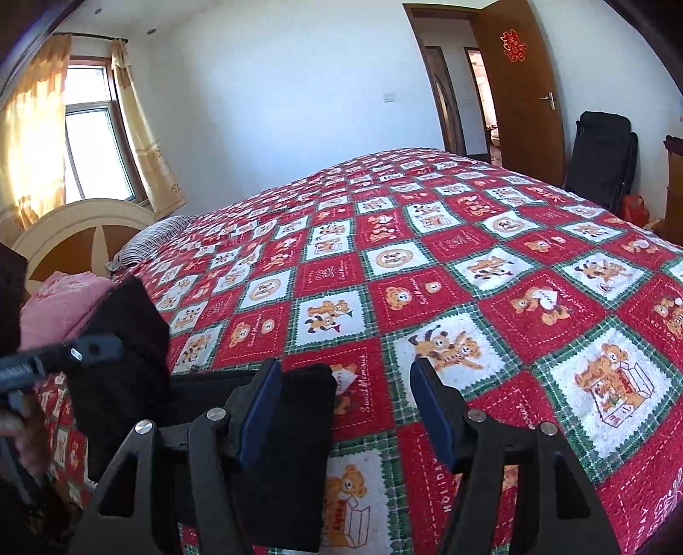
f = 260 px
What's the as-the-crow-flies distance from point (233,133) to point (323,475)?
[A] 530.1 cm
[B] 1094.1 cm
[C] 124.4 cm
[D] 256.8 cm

D

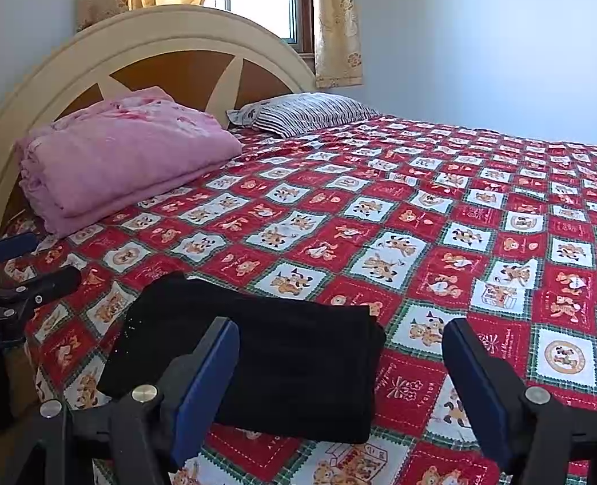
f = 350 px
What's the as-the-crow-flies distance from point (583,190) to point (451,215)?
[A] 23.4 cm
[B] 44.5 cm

B

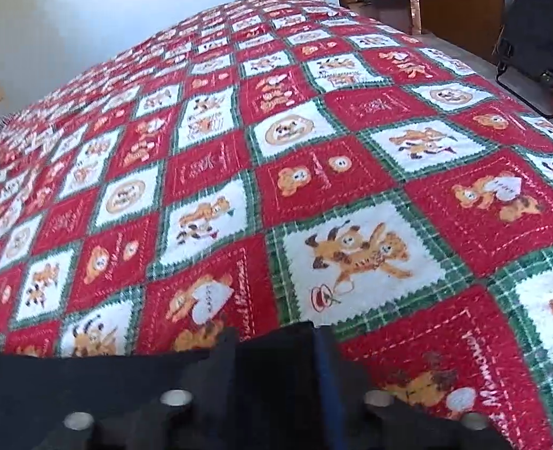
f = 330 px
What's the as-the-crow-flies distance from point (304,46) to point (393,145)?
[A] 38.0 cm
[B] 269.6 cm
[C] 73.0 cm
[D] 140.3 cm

A

